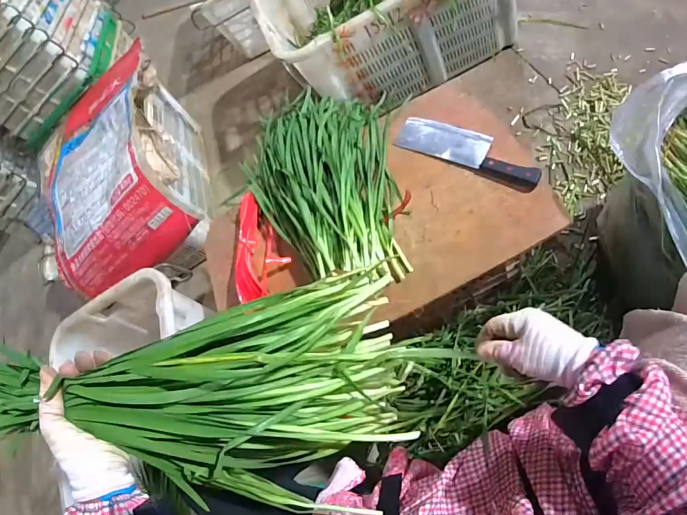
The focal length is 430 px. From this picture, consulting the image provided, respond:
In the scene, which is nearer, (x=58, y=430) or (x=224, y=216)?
(x=58, y=430)

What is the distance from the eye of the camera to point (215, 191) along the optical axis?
1334 millimetres

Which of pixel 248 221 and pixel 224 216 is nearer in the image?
pixel 248 221

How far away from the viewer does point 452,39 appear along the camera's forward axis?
38.91 inches

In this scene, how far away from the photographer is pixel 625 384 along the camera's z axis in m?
0.319

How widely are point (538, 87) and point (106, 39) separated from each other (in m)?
1.678

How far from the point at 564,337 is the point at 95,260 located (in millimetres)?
1046

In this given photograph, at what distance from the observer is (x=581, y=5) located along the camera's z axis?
1.046m

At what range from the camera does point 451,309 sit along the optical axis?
0.822 metres

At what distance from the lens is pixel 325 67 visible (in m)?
0.948

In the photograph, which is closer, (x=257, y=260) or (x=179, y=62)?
(x=257, y=260)

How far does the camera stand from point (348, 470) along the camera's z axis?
0.584 meters

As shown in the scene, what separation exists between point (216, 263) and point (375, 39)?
0.631m

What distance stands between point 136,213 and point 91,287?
314 millimetres

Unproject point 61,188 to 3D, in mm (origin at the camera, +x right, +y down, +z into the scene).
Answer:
(-816, -201, 1032)

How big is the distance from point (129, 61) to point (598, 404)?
1554 mm

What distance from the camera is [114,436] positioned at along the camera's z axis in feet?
1.055

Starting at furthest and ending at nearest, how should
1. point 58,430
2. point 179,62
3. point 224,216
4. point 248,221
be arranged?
point 179,62, point 224,216, point 248,221, point 58,430

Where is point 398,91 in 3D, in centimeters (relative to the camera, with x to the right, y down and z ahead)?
(14.7, -45.2, 109.4)

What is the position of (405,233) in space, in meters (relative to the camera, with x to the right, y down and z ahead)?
(0.098, -0.038, 0.676)

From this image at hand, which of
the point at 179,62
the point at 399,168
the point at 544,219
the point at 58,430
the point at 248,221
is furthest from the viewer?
the point at 179,62

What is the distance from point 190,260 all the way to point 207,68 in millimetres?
993

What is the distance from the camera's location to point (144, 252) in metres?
0.971
